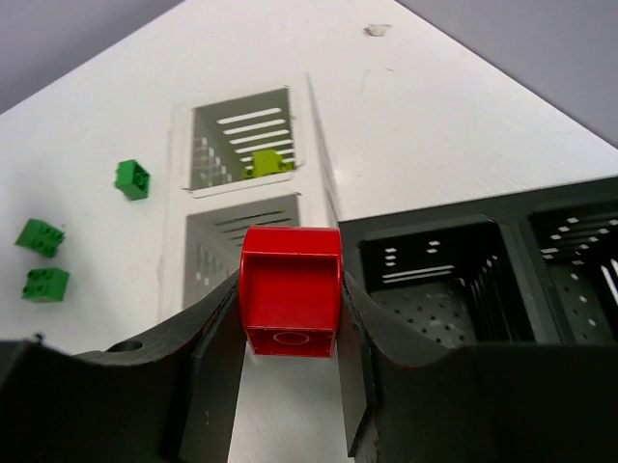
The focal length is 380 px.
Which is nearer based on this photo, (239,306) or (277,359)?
(239,306)

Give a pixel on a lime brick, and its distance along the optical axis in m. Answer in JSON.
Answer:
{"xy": [266, 162], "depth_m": 0.307}

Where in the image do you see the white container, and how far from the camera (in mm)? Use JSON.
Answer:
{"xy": [241, 195], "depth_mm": 241}

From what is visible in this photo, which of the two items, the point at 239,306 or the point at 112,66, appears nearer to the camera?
the point at 239,306

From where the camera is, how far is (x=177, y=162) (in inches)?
10.42

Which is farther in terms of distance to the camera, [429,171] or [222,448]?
[429,171]

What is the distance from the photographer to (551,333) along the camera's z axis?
0.177 m

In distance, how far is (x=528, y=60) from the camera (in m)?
0.372

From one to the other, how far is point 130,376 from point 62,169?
0.519 meters

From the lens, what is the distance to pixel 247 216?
25.3cm

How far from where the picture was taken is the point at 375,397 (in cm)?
5.8

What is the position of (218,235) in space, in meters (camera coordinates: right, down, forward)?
(-0.065, -0.001, 0.271)

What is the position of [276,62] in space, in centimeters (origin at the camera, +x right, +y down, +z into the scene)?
(-4.1, -22.1, 47.5)

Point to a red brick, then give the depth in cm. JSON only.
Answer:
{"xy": [289, 301], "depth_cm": 12.4}

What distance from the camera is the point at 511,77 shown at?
402 millimetres

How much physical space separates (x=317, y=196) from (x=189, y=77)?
36.0 cm

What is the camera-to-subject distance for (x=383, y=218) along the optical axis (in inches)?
8.57

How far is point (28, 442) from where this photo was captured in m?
0.036

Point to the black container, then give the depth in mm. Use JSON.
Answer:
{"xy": [435, 230], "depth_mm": 208}

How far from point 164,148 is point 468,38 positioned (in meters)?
0.372

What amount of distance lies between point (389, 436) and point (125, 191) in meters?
0.415
